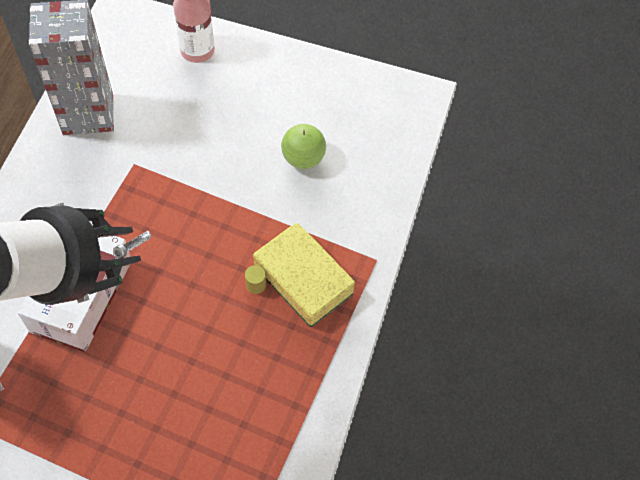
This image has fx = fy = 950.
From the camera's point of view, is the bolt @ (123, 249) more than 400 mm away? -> Yep.
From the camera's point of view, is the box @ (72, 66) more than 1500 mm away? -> Nope.
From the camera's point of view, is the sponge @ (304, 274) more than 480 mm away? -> Yep.
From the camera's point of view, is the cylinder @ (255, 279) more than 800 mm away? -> Yep.
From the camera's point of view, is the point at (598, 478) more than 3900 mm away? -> Nope.
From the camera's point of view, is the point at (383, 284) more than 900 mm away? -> Yep.
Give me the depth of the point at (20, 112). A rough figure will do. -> ~1738 mm.
